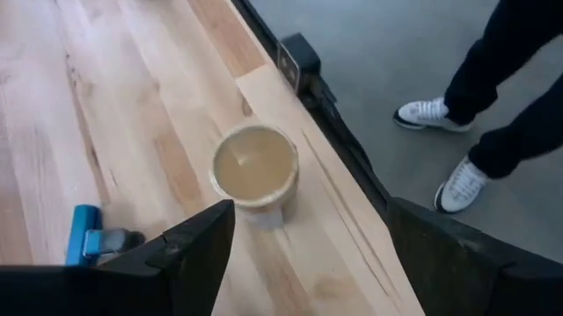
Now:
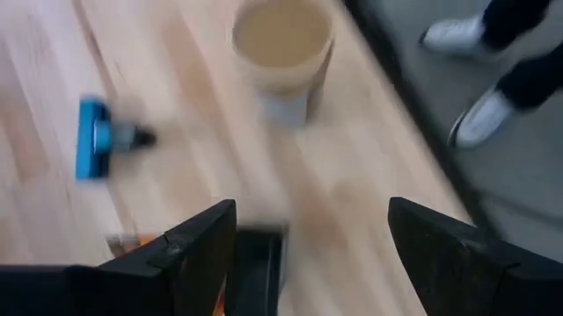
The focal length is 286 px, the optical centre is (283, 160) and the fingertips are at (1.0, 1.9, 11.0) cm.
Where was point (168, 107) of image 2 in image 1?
[157, 214]
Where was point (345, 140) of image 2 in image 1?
[321, 236]
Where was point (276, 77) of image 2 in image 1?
[254, 203]
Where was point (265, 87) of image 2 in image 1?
[247, 207]
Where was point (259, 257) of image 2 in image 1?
out of view
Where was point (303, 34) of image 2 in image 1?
[275, 163]
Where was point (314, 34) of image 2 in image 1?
[283, 163]
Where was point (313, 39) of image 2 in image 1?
[282, 166]
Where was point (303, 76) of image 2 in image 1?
[276, 198]
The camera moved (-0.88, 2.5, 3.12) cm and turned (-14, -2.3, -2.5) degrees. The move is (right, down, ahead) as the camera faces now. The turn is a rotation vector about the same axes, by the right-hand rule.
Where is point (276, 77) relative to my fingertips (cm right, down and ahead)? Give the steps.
In image 1: (254, 203)
Lens distortion: small
Without the rotation = (254, 203) rotated by (14, 2.3, 2.5) degrees = (265, 132)
Parallax in y = 132 - 77 = 55 px
Pixels from centre = 132 - 160 = -28 px
Depth = (focal length * move down - pixels from centre * move ahead) / parallax = (286 * 2.5 - (-28) * 3.12) / 55 = (715 - (-87.36)) / 55 = 802.36 / 55 = 14.6 cm
Right of the camera = (x - centre x) * depth / focal length = (276 - 283) * 14.6 / 286 = -0.4 cm
Down from the camera = (y - centre y) * depth / focal length = (77 - 160) * 14.6 / 286 = -4.2 cm
From the fingertips = (right, down, depth) - fingertips = (-0.4, -4.2, 14.6) - (1.0, 1.9, 11.0) = (-1.4, -6.1, 3.6) cm
If I closed now, would that point be between the fingertips? no
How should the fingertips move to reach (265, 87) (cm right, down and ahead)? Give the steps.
In image 1: (247, 207)
Lens distortion: small
Without the rotation = (247, 207) rotated by (14, 2.3, 2.5) degrees = (258, 135)
Parallax in y = 135 - 87 = 48 px
Pixels from centre = 135 - 160 = -25 px
Depth = (focal length * move down - pixels from centre * move ahead) / parallax = (286 * 2.5 - (-25) * 3.12) / 48 = (715 - (-78)) / 48 = 793 / 48 = 16.5 cm
Right of the camera = (x - centre x) * depth / focal length = (265 - 283) * 16.5 / 286 = -1.0 cm
Down from the camera = (y - centre y) * depth / focal length = (87 - 160) * 16.5 / 286 = -4.2 cm
From the fingertips = (right, down, depth) - fingertips = (-1.0, -4.2, 16.5) - (1.0, 1.9, 11.0) = (-2.0, -6.1, 5.5) cm
If I closed now, would that point be between the fingertips? no
